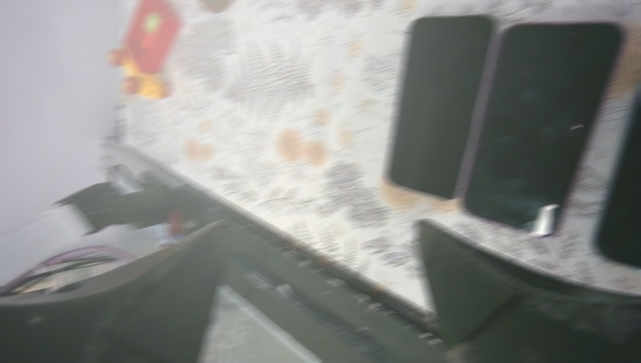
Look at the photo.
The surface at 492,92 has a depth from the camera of 244mm.
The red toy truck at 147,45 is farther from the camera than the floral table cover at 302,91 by 136mm.
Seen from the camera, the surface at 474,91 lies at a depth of 252mm.
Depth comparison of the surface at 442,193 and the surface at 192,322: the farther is the surface at 442,193.
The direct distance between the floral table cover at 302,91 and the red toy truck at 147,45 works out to 305mm.
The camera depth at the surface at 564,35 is 213mm.
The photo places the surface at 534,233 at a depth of 242mm.
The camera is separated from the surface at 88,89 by 693mm.
